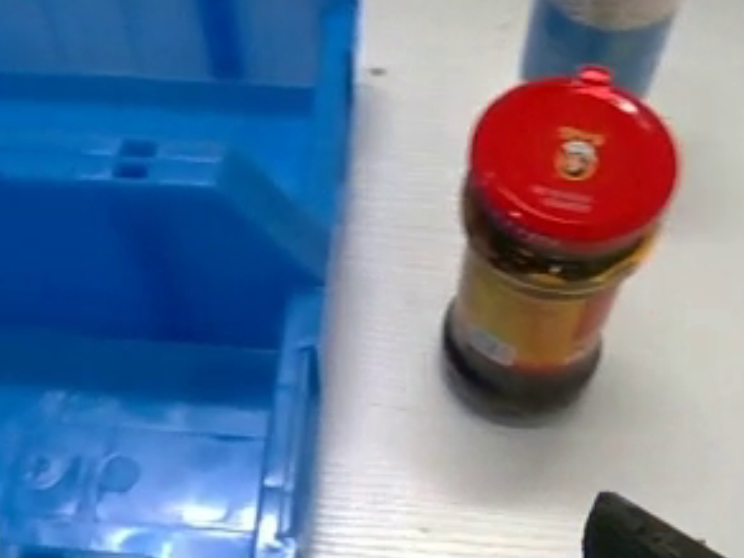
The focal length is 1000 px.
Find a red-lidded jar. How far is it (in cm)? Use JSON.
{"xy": [570, 168], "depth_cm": 30.8}
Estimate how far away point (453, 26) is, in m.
0.520
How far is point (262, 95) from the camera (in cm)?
49.7
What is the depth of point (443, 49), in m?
0.513
